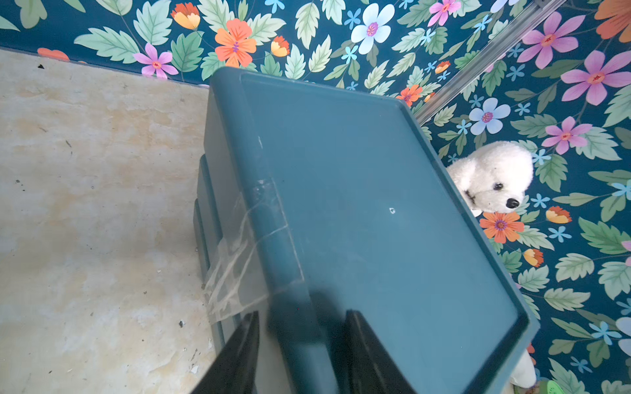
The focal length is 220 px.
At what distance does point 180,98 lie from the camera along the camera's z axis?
37.7cm

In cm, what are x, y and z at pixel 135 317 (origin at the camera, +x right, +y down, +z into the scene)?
(-17.8, 11.7, 23.0)

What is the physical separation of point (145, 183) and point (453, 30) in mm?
669

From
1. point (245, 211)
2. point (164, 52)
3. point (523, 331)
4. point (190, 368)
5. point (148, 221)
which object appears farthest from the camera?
point (164, 52)

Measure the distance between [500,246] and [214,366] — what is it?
750mm

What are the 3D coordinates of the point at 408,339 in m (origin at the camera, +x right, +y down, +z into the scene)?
(0.051, 0.065, 0.109)

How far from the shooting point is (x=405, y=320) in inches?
4.43

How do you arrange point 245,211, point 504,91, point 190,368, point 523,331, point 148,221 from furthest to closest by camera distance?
point 504,91 > point 148,221 > point 190,368 > point 523,331 > point 245,211

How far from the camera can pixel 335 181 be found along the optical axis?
131 mm

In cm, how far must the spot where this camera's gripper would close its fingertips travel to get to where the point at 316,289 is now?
1.5

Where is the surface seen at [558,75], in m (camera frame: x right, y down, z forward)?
(0.554, -0.253, 0.480)

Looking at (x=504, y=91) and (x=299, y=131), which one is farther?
(x=504, y=91)

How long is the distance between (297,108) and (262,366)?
131mm

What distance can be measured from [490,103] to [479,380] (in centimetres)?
69.3

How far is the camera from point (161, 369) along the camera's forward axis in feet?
0.73

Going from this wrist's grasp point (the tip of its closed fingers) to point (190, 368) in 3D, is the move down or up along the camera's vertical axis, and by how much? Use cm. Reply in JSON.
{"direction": "down", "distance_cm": 11.8}

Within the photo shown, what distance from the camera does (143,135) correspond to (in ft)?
1.04

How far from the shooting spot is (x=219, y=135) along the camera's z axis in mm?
122

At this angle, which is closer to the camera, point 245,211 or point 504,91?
point 245,211

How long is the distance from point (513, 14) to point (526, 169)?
0.37m

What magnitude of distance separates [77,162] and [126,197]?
6.8cm

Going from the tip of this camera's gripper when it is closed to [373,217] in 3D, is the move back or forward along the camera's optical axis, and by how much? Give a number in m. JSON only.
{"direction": "forward", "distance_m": 0.039}

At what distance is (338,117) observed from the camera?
15.9 cm

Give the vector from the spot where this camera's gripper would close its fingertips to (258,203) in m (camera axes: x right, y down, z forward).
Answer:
(-0.021, -0.048, 0.001)

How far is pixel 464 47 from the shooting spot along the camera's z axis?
1.773ft

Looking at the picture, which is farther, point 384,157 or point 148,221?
point 148,221

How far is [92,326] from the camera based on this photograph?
0.21 meters
